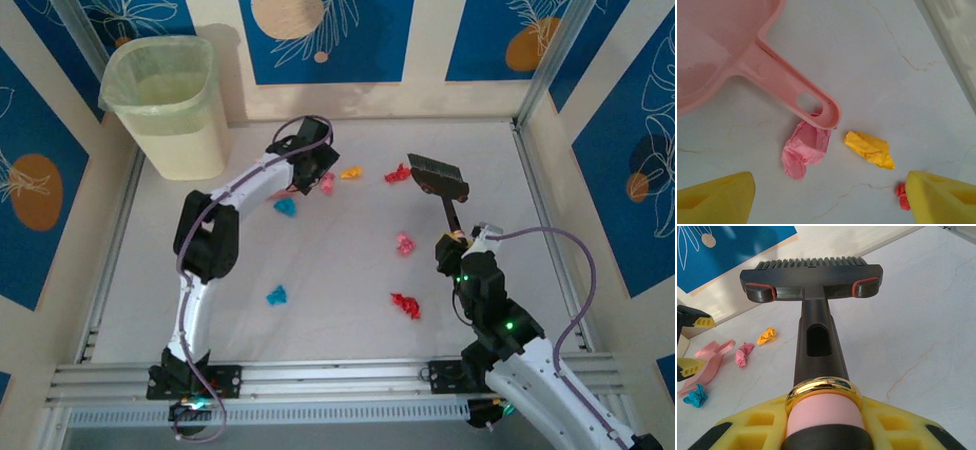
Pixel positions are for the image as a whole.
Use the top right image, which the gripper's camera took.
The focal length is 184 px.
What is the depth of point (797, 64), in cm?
16.6
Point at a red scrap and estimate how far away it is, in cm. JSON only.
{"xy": [902, 196], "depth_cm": 25.4}
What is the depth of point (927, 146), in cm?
28.7
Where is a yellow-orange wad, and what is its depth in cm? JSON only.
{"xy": [869, 148], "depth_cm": 19.1}
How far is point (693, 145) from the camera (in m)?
0.133
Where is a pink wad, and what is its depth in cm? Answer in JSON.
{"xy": [805, 149], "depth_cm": 15.5}
